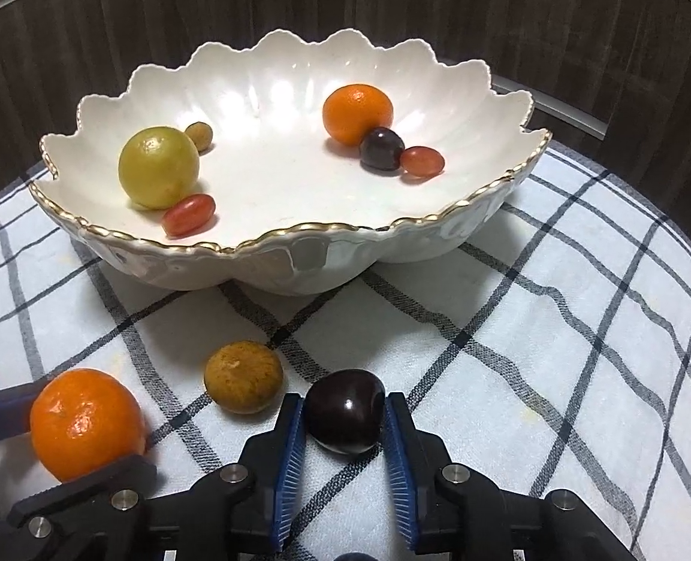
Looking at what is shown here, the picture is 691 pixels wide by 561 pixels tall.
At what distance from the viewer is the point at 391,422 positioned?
0.100m

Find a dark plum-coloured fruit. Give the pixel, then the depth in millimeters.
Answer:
[346,409], 107 millimeters

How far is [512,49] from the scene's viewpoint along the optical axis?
1.776 ft

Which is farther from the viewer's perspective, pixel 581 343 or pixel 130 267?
pixel 581 343

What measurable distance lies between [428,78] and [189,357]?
0.251 metres

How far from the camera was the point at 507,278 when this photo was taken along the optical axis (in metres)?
0.174

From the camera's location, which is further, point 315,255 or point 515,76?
point 515,76

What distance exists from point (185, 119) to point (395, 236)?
0.767 ft

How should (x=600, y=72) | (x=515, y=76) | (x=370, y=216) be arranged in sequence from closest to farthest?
(x=370, y=216)
(x=600, y=72)
(x=515, y=76)

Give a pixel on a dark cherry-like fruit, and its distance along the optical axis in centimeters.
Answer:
(382, 148), 21.0 centimeters

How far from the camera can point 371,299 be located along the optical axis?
0.164 m

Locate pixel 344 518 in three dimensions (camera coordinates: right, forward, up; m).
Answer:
(0.000, 0.101, -0.076)

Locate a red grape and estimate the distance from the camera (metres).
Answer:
(190, 215), 0.174 metres

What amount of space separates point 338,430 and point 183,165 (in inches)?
6.01

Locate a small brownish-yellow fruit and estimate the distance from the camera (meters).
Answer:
(243,377), 0.115 meters

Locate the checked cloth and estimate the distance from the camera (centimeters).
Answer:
(547,346), 14.5 centimeters

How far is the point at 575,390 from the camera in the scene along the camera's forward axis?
129 millimetres

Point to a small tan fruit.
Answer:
(198, 135)

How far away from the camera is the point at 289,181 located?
216 millimetres

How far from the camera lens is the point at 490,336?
15.0 centimetres

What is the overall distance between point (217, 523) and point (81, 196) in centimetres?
17.5

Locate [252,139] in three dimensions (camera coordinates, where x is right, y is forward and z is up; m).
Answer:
(-0.068, 0.254, 0.105)

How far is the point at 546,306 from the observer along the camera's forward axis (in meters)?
0.161
